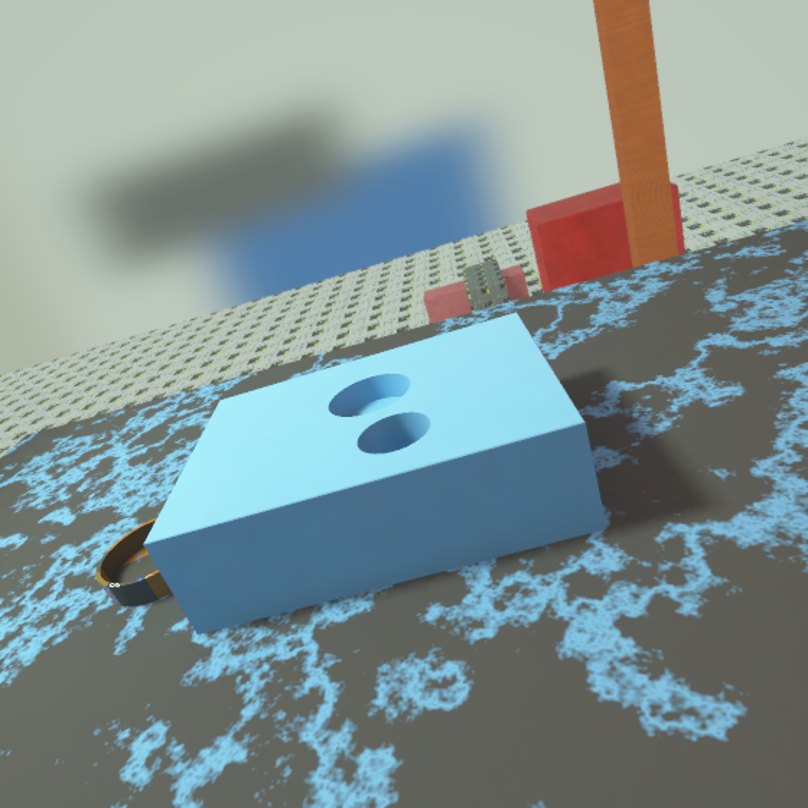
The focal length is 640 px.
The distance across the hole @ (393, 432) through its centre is 3.6 centimeters.
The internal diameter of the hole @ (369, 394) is 4.7 centimeters.
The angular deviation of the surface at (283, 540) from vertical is 0 deg.
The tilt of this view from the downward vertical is 65 deg.
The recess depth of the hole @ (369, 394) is 1.5 centimeters.
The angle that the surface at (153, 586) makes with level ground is 88 deg.
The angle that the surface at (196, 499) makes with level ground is 0 deg.
